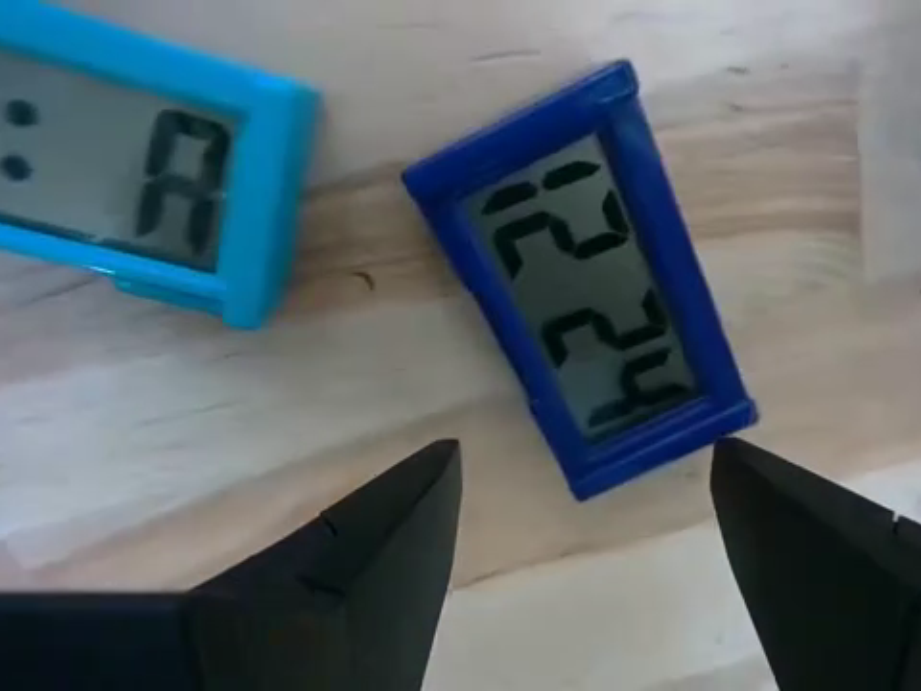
1. Is the gripper more to the left than the blue clock at (114,146) is? Reply YES or NO.
NO.
2. How far left/right must the TCP travel to sit in line with the blue-framed digital clock at (543,198) (meters)? Just the number. Positive means right.
-0.009
3. In the wrist cam, what up/down offset separates the end effector's pointing axis from the blue clock at (114,146) (meters)? Just the number. Use signs: + is down.
-0.053
4. I'd like to know the vertical offset, gripper frame, from my fingers' line to the blue-framed digital clock at (543,198). Use meters. Just the number. Count down as positive.
-0.045
